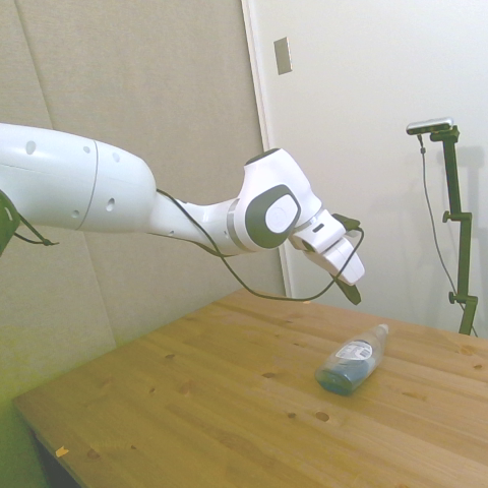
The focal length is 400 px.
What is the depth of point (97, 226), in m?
0.47
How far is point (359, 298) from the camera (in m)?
0.80
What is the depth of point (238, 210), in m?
0.61
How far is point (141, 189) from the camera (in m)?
0.48
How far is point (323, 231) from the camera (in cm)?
66.7
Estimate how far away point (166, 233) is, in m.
0.62
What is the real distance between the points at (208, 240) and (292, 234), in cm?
14.1
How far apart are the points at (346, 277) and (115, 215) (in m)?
0.36
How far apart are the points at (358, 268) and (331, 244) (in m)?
0.06
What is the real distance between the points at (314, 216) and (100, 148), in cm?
34.5
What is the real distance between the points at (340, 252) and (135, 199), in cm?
32.4
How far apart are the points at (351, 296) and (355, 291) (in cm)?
1.3
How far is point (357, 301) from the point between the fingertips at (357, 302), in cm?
1.1
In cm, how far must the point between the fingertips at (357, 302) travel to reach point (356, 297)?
2.0
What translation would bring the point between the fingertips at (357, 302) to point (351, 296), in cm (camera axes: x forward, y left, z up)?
-2.3, 1.5, 1.5
